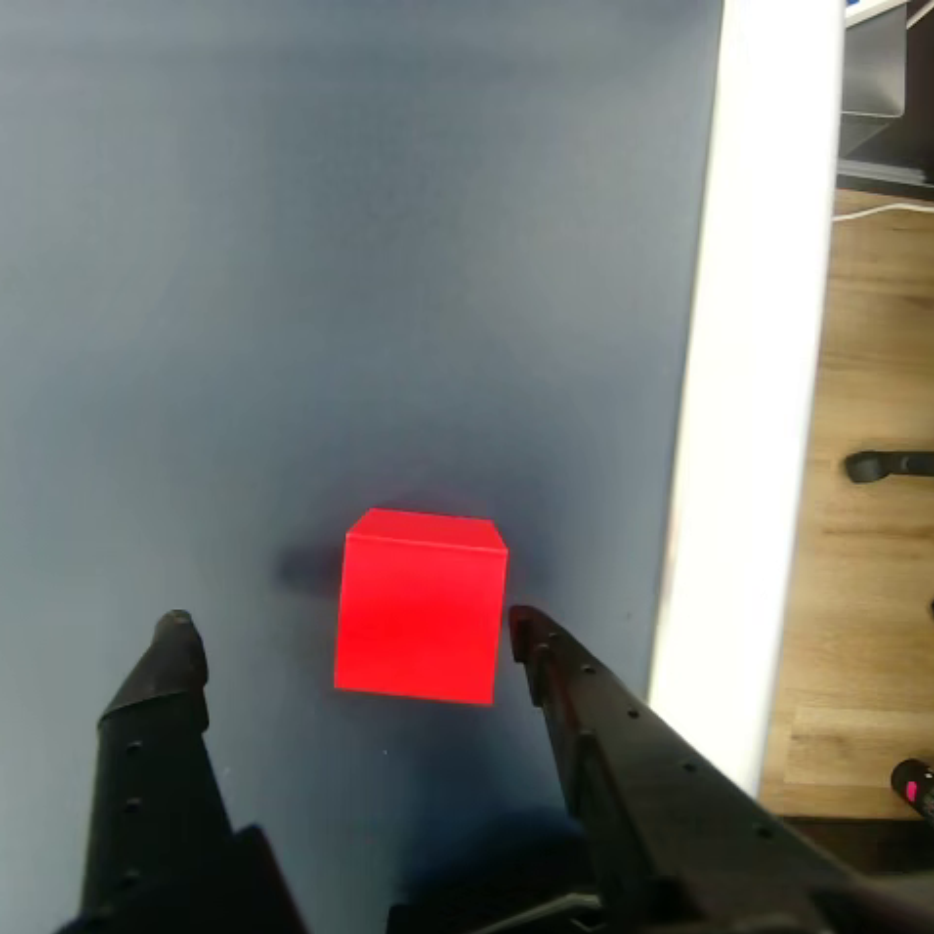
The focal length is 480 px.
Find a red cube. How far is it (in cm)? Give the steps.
Location: (424, 575)
Endpoints: (340, 597), (501, 614)
Size in the image = √((501 - 340)² + (614 - 597)²) = 162 px
Actual size ≈ 4.3 cm
Depth = focal length · actual size / size in the image = 480 · 4.3 / 162 = 12.7 cm
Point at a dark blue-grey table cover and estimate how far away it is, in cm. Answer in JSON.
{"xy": [190, 282], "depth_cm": 17.3}
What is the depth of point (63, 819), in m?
0.177
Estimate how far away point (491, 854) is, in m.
0.176
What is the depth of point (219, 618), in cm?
17.5
